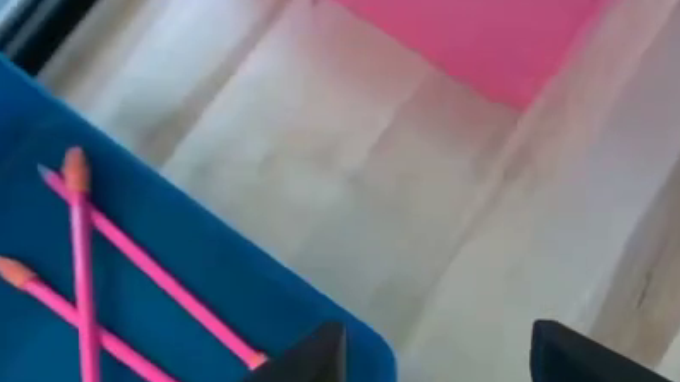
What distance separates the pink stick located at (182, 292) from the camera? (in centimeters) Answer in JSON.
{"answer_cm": 27.9}
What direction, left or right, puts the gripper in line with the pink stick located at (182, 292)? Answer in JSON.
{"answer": "left"}
